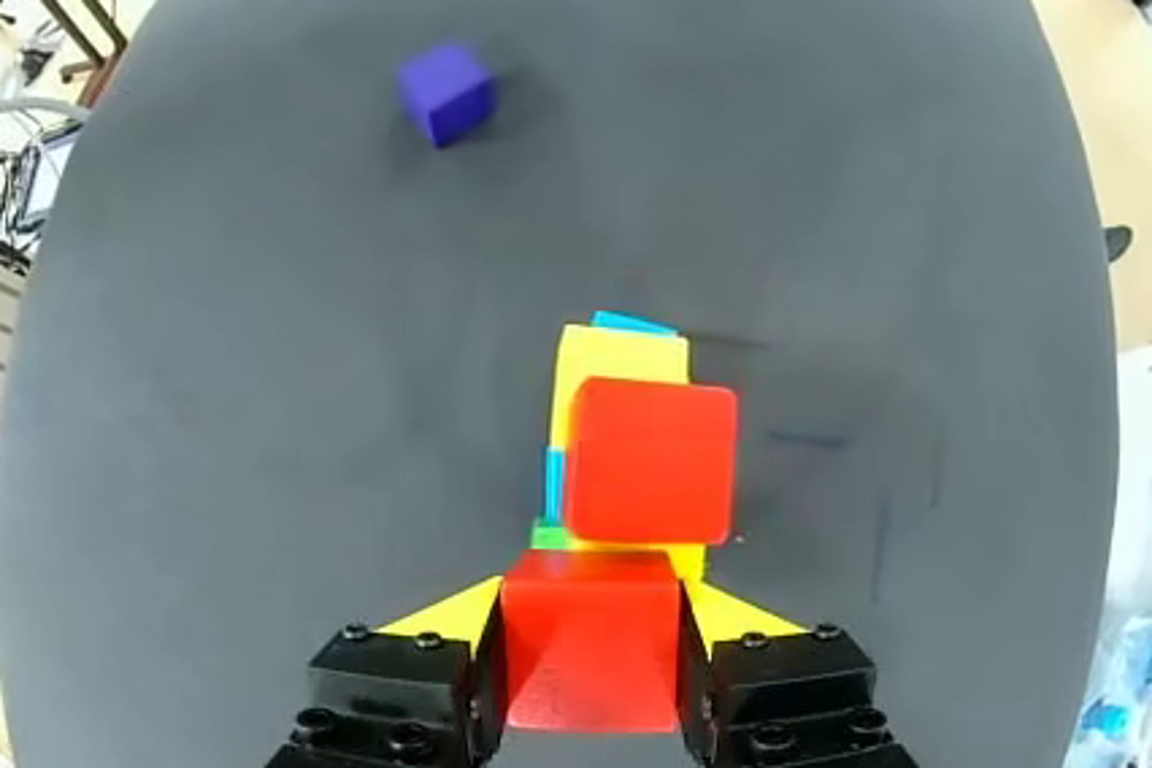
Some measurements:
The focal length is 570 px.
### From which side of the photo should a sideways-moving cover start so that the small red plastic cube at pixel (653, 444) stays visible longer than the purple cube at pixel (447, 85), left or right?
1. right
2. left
2.

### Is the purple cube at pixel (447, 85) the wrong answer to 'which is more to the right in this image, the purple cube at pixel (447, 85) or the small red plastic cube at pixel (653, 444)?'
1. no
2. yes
2.

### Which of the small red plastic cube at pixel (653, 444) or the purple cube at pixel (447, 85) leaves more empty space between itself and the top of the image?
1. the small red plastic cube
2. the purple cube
1.

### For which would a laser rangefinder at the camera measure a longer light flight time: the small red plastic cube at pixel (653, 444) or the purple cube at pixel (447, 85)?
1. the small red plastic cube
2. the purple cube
2.

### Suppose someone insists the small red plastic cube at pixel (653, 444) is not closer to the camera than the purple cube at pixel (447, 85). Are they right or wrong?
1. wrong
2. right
1.

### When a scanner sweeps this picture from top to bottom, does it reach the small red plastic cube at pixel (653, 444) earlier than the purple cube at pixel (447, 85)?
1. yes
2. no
2.

